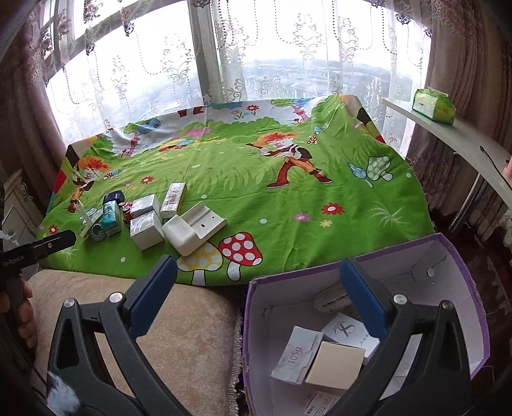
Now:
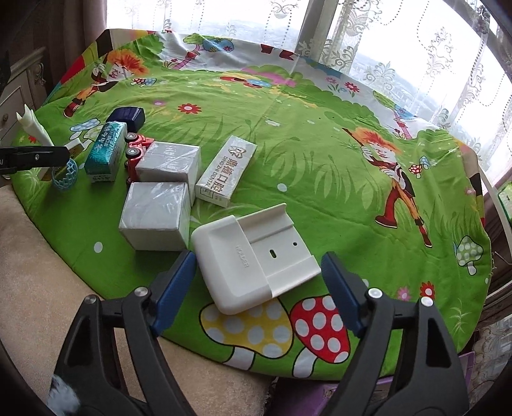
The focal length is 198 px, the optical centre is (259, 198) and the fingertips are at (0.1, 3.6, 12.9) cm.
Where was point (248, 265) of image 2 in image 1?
[186, 229]
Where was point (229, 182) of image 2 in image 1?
[174, 204]
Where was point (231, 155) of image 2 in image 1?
[172, 192]
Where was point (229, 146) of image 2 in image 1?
[171, 189]
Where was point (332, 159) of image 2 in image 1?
[235, 168]
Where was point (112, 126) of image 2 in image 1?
[108, 204]
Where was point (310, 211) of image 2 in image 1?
[221, 200]
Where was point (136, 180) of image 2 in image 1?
[132, 218]
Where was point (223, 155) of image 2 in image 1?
[169, 194]
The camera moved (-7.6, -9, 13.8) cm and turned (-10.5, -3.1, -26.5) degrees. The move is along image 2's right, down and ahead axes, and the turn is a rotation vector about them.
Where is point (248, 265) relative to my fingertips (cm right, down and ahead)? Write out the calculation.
Same point in image 1: (186, 229)
Lens distortion: small
With the camera's turn undone = (186, 229) rotated by (10.5, 3.1, 26.5) degrees = (200, 161)
Shift in y = 161 - 265 = -104 px
Pixels from centre = 161 - 198 = -37 px
Depth = (focal length * move down - pixels from centre * move ahead) / shift = (198 * (-9) - (-37) * 13.8) / (-104) = (-1782 - (-510.6)) / (-104) = -1271.4 / (-104) = 12.2 cm
Right of the camera: about -0.7 cm
Down from the camera: about 4.3 cm
From the fingertips = (right, down, depth) - fingertips = (-0.7, 4.3, 12.2) - (0.1, 3.6, 12.9) = (-0.8, 0.7, -0.7) cm
Is that point where the fingertips would close? yes
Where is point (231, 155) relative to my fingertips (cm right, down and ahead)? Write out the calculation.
Same point in image 1: (172, 192)
Lens distortion: too large to triangulate
Estimated depth: about 18.2 cm
Right of the camera = (x - centre x) * depth / focal length = (231 - 259) * 18.2 / 198 = -2.6 cm
Down from the camera = (y - centre y) * depth / focal length = (155 - 198) * 18.2 / 198 = -4.0 cm
From the fingertips = (right, down, depth) - fingertips = (-2.6, -4.0, 18.2) - (0.1, 3.6, 12.9) = (-2.7, -7.6, 5.3) cm
Is that point where the fingertips would close? no
